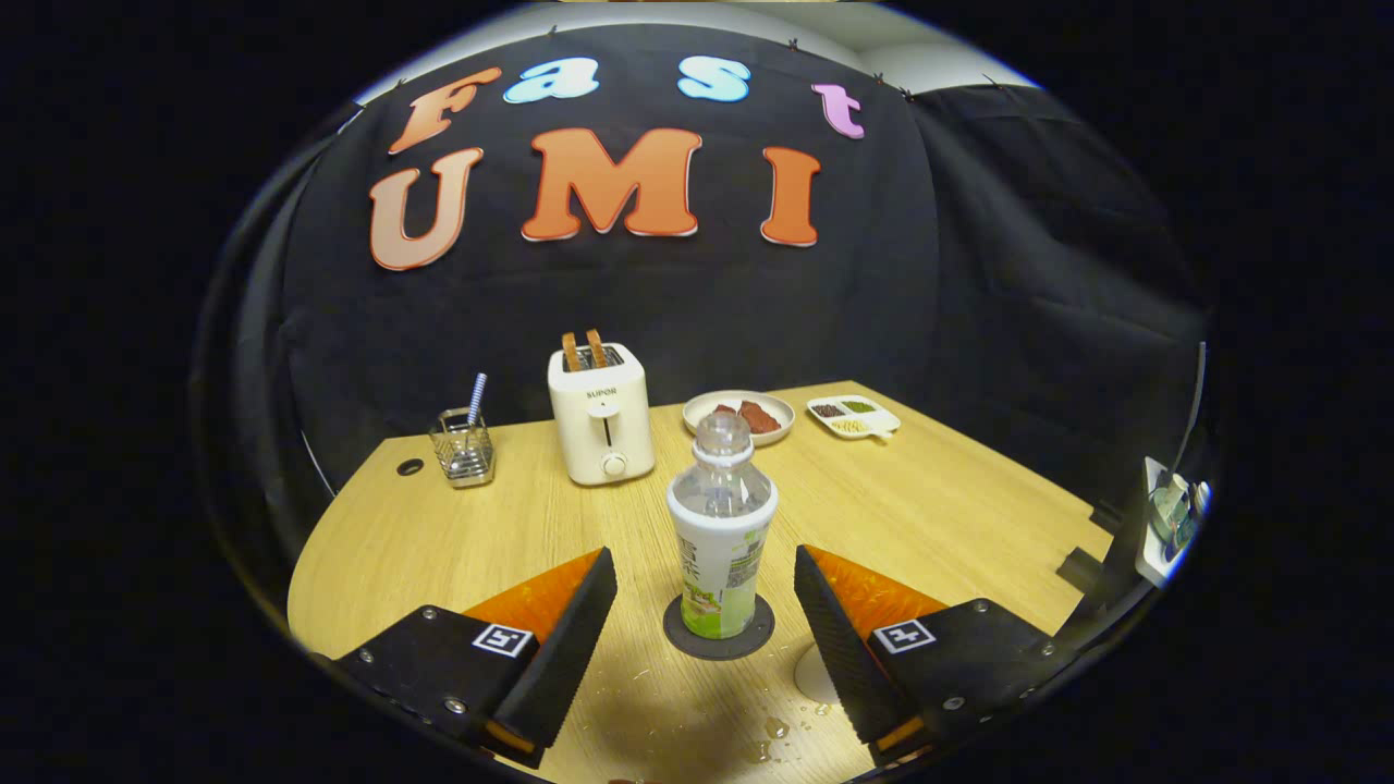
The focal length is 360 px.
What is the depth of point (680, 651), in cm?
22.2
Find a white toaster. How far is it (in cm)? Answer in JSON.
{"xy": [601, 418], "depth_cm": 39.6}
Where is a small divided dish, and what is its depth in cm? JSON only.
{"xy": [853, 418], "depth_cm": 60.9}
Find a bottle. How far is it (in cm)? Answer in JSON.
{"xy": [721, 534], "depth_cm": 15.7}
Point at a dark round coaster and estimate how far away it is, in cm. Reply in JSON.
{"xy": [721, 649], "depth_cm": 22.1}
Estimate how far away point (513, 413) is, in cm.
63.0
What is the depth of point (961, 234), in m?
0.745
